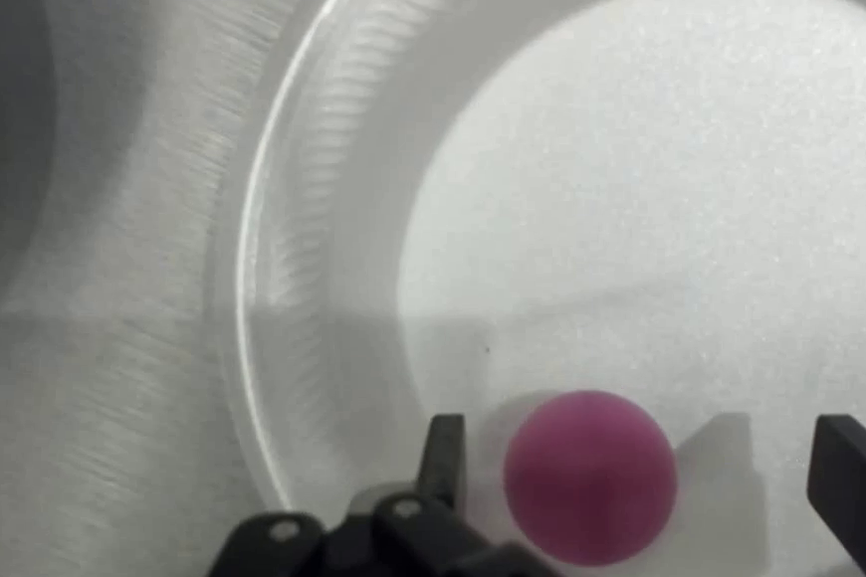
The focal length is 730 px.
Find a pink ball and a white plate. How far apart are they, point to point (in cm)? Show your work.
Pink ball: pixel (588, 470), depth ~ 16.2 cm
White plate: pixel (739, 206), depth ~ 18.3 cm
Difference in the image plane ~ 7.5 cm
Depth difference = 18.3 - 16.2 = 2.1 cm
Total distance = sqrt(difference in the image plane**2 + depth difference**2) = sqrt(7.5**2 + 2.1**2) = 7.8 cm
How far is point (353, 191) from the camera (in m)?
0.167
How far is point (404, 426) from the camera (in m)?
0.187
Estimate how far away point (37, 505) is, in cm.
19.8
